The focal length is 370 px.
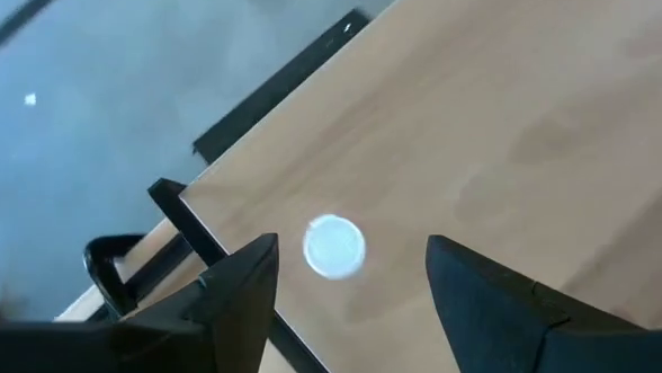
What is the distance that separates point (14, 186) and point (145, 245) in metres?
1.370

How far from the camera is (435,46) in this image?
0.235 meters

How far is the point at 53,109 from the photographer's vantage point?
135.0cm

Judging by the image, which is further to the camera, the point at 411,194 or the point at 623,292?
the point at 623,292

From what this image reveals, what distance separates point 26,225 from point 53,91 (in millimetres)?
509

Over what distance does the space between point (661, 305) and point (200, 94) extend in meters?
1.329

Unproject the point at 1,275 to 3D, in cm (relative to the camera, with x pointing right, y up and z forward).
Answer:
(-118.7, -32.1, 128.2)

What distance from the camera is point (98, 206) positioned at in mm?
1292

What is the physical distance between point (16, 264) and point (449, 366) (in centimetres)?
162.5

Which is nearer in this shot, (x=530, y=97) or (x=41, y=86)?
(x=530, y=97)

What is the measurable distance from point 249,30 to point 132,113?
0.527 meters

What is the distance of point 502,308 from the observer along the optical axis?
0.072 metres

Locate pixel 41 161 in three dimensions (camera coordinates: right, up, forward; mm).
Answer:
(-1078, 92, 1328)

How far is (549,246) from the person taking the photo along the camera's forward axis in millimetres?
216

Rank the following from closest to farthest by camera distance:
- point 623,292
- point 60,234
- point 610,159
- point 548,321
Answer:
point 548,321 < point 610,159 < point 623,292 < point 60,234

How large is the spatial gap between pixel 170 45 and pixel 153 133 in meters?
0.338

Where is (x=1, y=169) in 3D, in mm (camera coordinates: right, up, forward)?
(-1231, 63, 1332)

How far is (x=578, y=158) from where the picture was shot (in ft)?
0.728

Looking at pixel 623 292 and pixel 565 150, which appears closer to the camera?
pixel 565 150

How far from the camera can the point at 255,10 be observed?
1340 mm

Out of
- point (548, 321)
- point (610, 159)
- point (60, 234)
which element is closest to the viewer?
point (548, 321)

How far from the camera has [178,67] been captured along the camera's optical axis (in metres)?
1.336

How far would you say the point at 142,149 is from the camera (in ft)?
4.299
